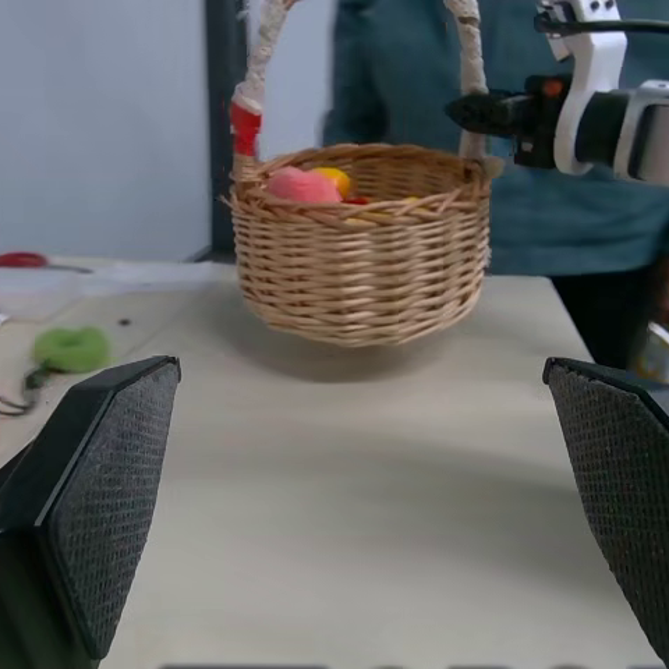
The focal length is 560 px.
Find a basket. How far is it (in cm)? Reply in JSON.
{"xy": [383, 272], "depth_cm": 36.6}
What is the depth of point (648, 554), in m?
0.07
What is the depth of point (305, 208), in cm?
36.0
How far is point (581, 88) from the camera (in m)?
0.34
